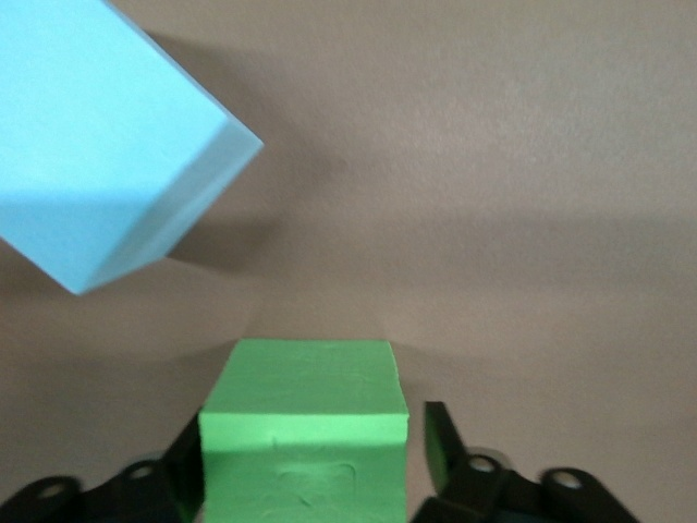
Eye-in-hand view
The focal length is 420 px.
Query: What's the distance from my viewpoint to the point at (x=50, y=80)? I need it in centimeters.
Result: 9.6
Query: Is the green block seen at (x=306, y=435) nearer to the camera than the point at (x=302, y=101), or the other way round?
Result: green block seen at (x=306, y=435)
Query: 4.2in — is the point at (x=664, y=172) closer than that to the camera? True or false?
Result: False.
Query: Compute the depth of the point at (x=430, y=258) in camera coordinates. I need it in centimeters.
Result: 17.2
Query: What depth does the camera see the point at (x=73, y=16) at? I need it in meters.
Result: 0.094
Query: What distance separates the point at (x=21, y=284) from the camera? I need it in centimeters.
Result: 16.5
